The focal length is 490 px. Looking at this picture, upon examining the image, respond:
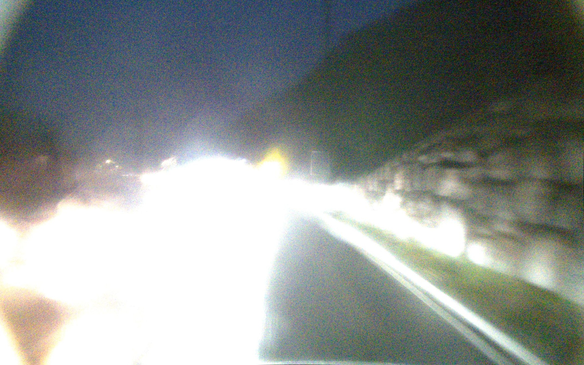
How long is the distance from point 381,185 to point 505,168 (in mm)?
8408

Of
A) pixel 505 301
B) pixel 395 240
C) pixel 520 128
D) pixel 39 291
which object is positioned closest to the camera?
pixel 505 301

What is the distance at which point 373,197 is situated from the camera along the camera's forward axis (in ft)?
54.5

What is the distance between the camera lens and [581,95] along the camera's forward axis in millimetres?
5644

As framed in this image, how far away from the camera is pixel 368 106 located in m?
37.9

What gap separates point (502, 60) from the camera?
1990 centimetres

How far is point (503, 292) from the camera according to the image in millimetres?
6158

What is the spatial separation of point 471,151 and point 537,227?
264 centimetres

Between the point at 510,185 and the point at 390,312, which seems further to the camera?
the point at 510,185

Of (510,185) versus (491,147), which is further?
(491,147)

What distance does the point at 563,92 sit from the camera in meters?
5.94

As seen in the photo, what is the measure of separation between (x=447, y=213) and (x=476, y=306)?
3.98 m

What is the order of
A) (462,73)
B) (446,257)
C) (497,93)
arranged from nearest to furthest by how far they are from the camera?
1. (446,257)
2. (497,93)
3. (462,73)

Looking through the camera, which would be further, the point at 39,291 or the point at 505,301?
the point at 39,291

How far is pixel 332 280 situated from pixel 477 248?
7.94 feet

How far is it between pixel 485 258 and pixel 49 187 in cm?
649

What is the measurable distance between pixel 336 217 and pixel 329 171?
2414 centimetres

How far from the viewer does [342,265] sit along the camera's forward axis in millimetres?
9145

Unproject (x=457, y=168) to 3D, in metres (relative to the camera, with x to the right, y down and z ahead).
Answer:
(3.12, -0.21, 9.53)

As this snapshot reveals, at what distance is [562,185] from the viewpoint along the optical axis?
233 inches

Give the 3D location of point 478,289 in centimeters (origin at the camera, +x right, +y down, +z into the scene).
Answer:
(239, 138, 645)

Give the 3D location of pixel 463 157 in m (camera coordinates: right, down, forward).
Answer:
(3.10, -0.39, 9.16)

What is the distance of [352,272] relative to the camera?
845 cm
